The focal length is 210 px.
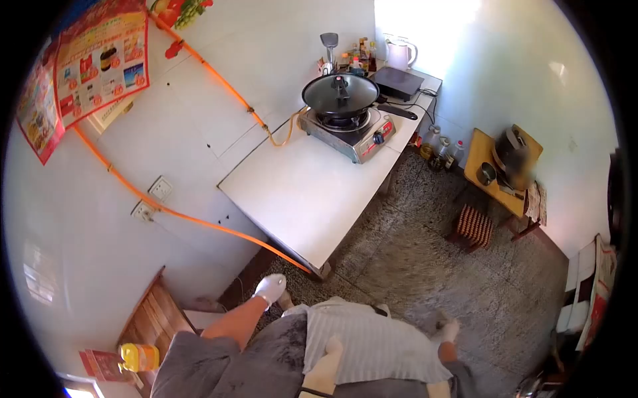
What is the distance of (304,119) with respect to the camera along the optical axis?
0.889 m

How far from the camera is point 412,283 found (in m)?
1.193

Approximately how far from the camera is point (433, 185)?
5.200 ft

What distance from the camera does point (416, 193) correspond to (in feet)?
5.134

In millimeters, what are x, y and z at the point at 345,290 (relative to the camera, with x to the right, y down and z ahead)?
(212, 606, 1268)

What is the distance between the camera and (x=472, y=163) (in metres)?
1.104

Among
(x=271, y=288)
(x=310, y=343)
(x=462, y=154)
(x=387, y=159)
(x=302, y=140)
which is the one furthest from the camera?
(x=462, y=154)

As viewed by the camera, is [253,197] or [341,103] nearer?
[341,103]

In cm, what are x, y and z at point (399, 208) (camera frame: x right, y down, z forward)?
(67.5, 6.8, 151.6)

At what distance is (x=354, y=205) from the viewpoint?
0.752 meters

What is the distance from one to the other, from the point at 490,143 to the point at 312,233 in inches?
59.12

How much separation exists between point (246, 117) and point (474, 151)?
1.509 meters

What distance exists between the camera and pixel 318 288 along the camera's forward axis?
1.287m

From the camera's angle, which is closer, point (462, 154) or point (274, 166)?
point (274, 166)

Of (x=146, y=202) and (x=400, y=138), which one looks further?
(x=400, y=138)

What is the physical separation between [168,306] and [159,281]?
0.137 m

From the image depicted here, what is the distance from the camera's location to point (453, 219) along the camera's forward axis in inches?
54.69

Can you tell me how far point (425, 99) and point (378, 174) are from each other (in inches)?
28.16

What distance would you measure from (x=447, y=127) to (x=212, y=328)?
1.972m

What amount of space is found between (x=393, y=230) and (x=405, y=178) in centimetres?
50.6

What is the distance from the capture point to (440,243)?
1308 millimetres

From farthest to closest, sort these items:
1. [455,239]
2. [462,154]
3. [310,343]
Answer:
[462,154] > [455,239] > [310,343]

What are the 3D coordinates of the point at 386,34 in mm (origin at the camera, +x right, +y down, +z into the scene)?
(576, -1301, 1138)
